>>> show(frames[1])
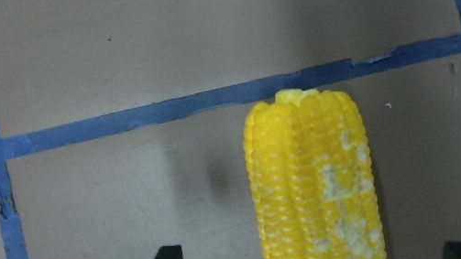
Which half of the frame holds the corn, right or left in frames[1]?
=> right
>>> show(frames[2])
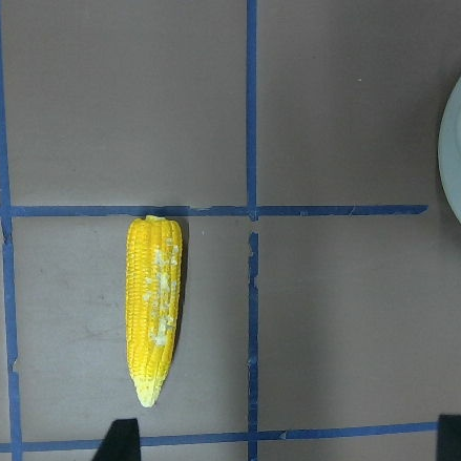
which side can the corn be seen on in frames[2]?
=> left
